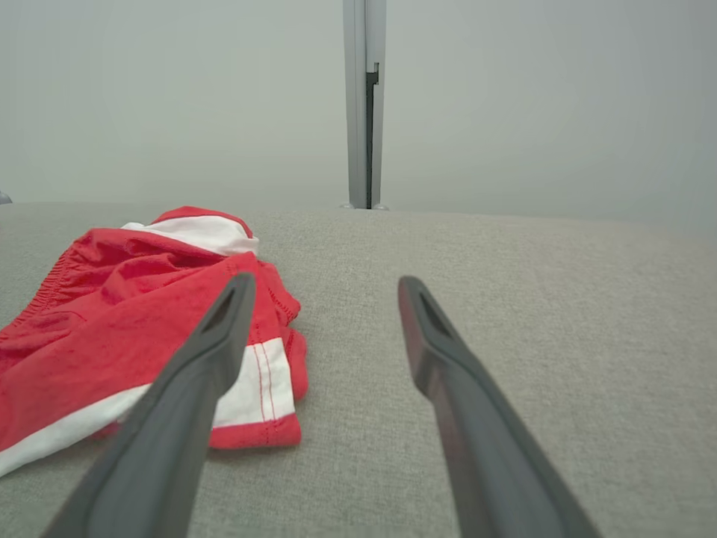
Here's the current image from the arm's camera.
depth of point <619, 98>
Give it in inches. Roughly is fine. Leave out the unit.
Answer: 23
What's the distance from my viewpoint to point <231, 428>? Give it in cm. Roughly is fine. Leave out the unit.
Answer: 17
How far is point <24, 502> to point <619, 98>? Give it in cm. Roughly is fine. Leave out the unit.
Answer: 80
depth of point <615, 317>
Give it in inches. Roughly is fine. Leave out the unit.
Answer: 11
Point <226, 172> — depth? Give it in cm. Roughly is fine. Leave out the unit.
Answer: 75
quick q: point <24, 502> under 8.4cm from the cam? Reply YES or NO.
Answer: NO
